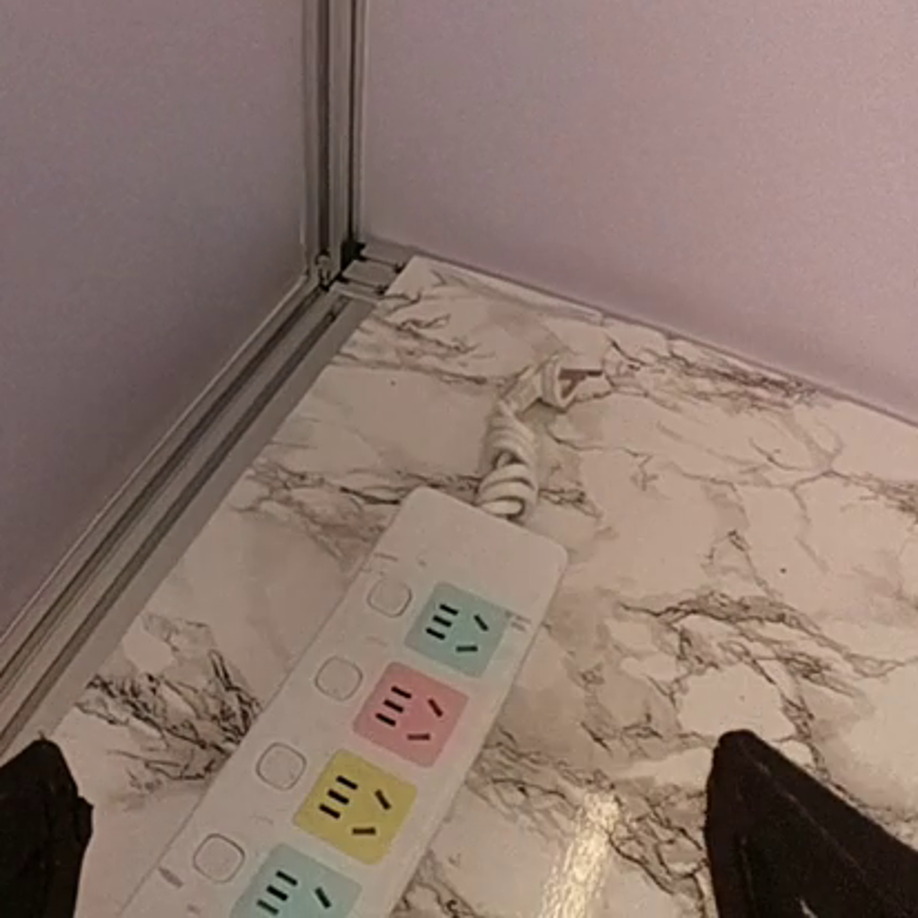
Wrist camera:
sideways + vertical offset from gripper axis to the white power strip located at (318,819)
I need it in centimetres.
left 2.5, down 14.5
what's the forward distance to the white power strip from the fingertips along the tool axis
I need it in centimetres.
9.1
